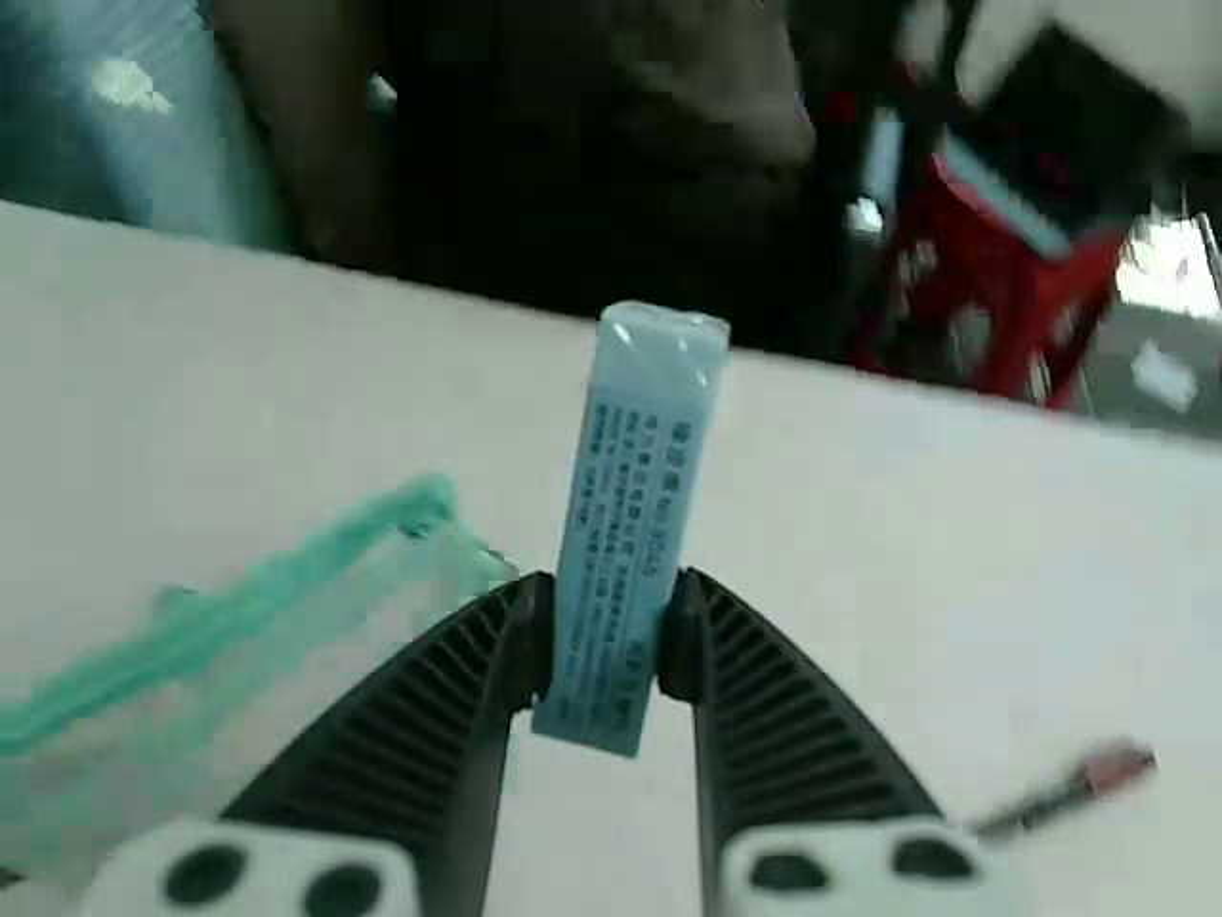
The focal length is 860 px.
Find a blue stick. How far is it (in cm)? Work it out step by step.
Location: (648, 459)
Opposite edges: (571, 742), (669, 310)
Size in pixels = √((669 - 571)² + (742 - 310)²) = 443 px
Actual size ≈ 7.0 cm
Depth = focal length × actual size / size in pixels = 860 × 7.0 / 443 = 13.6 cm
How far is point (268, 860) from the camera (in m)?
0.073
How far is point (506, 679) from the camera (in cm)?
11.2
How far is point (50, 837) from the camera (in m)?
0.345
